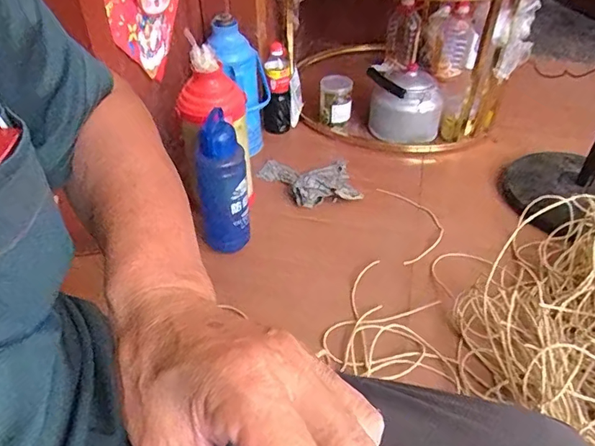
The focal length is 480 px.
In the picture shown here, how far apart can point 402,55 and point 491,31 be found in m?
0.592

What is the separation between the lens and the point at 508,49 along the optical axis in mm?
1163

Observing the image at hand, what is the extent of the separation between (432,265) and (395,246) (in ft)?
0.353

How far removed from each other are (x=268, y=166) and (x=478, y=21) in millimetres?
635

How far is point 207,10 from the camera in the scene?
3.934 feet

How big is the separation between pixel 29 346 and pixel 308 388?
18.3 centimetres

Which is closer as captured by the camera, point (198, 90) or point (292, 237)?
point (198, 90)

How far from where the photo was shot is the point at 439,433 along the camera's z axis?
1.033 feet

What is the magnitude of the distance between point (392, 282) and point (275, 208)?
36.4cm

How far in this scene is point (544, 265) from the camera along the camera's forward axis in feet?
3.352

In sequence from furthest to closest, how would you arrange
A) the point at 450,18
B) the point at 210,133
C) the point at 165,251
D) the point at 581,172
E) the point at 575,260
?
the point at 450,18
the point at 581,172
the point at 575,260
the point at 210,133
the point at 165,251

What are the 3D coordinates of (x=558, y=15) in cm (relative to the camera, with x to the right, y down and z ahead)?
(104.6, -83.1, 192.4)

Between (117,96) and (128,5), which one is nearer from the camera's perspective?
(117,96)

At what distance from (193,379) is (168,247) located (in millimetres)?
111

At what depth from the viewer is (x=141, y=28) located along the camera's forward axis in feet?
3.313

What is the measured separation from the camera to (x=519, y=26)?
1111 mm

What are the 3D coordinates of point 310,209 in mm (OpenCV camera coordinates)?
(33, -34, 1218)

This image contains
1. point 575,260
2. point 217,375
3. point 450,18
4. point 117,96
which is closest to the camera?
point 217,375

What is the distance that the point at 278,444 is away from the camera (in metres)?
0.176

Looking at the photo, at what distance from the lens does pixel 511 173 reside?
126.9cm

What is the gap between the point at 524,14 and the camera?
3.613 feet

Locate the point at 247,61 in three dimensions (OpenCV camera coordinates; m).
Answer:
(-0.126, -0.409, 1.215)

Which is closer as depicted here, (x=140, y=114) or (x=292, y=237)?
(x=140, y=114)
